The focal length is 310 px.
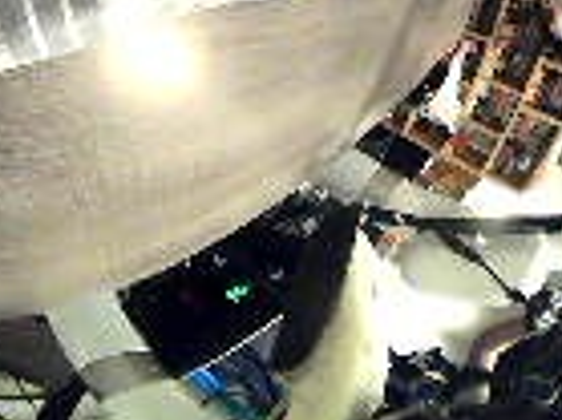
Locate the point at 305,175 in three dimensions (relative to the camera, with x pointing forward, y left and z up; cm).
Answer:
(39.5, -2.9, 4.1)

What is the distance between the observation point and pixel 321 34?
21.8 centimetres

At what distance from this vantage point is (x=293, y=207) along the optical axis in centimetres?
64.1

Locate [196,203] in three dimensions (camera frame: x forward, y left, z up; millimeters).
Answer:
(269, 67, 2)

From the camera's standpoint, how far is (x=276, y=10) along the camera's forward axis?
16.7 cm

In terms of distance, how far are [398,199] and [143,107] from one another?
0.438m

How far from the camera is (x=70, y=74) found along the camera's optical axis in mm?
118

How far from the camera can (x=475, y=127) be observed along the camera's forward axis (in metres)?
2.232

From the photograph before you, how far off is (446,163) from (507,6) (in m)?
1.481

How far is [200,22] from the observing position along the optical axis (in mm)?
138

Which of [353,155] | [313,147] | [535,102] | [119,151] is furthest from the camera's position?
[535,102]

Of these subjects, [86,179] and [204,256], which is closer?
[86,179]

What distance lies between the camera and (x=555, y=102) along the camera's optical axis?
1.732m

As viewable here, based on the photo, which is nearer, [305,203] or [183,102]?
[183,102]

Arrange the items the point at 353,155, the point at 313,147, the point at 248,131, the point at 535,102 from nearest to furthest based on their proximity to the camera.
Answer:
the point at 248,131, the point at 313,147, the point at 353,155, the point at 535,102

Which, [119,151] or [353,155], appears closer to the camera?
[119,151]

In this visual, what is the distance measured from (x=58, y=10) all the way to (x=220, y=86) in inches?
4.56

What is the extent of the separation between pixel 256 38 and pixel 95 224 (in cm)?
16.7

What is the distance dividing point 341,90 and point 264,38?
15.7cm

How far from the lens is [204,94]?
0.597 ft

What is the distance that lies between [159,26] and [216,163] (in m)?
0.129

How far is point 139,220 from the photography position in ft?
0.771

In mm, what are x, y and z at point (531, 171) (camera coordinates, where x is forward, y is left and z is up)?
(2285, -2026, 5)
